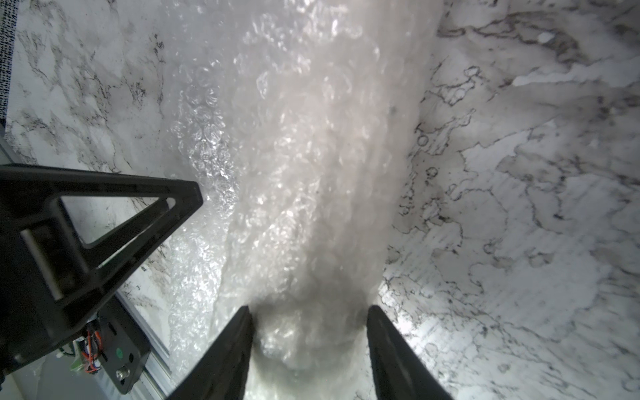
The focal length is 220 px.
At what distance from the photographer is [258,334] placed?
3.36 inches

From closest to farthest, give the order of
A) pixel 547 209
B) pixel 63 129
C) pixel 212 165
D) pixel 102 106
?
pixel 547 209, pixel 212 165, pixel 102 106, pixel 63 129

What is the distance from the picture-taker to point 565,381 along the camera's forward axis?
0.335 feet

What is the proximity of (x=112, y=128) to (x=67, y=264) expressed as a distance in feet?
0.557

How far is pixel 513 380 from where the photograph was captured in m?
0.109

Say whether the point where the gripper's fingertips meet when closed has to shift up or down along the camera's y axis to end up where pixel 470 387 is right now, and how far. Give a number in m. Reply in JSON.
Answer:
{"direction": "down", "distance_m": 0.043}

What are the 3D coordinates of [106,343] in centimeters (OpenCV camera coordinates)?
(-21.4, 14.6, 23.3)

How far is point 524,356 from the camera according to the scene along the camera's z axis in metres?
0.107

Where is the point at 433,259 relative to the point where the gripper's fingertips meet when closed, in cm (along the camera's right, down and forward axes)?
(6.4, -1.9, 2.2)

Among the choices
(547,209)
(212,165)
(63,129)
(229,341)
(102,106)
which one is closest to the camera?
(229,341)

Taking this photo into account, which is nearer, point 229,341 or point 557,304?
point 229,341

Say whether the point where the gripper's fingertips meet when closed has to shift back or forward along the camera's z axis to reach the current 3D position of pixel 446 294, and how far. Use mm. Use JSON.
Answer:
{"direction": "forward", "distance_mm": 21}

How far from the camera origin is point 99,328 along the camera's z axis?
23.3 centimetres

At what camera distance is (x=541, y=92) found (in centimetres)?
9.7

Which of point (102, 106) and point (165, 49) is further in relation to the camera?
point (102, 106)

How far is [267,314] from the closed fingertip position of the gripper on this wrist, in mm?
21

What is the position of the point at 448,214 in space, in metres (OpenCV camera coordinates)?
(0.069, 0.009, 0.114)

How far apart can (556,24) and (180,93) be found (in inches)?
8.65

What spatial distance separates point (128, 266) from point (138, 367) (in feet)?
0.598

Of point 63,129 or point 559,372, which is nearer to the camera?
point 559,372

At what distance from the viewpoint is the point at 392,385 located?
7.2 cm

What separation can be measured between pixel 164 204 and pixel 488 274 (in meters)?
0.179

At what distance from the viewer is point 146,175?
19.7cm

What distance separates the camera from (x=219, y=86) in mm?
157

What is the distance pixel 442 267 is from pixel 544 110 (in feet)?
0.260

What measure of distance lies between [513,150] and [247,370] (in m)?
0.144

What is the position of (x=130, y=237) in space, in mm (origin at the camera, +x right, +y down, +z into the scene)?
(-93, 21, 115)
